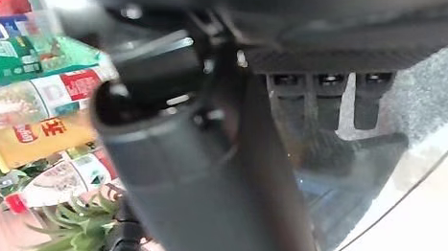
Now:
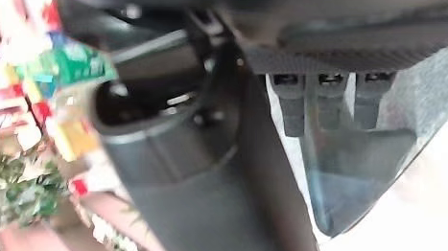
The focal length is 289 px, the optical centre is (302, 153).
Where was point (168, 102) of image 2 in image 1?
on the gripper
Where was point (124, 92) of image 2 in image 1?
on the gripper
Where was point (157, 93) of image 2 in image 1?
on the gripper
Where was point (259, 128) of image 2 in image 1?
on the gripper
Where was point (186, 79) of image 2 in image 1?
on the gripper
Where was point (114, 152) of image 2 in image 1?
on the gripper
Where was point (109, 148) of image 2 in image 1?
on the gripper
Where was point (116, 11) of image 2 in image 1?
on the gripper
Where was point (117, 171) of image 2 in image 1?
on the gripper
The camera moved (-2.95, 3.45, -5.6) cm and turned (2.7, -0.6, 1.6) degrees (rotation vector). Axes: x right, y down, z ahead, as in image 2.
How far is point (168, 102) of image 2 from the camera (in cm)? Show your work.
Same point in image 1: it moves with the camera, so can't triangulate
Depth by eye ≈ 5.7 cm
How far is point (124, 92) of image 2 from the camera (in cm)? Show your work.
Same point in image 1: it moves with the camera, so can't triangulate
Depth by eye ≈ 5.7 cm
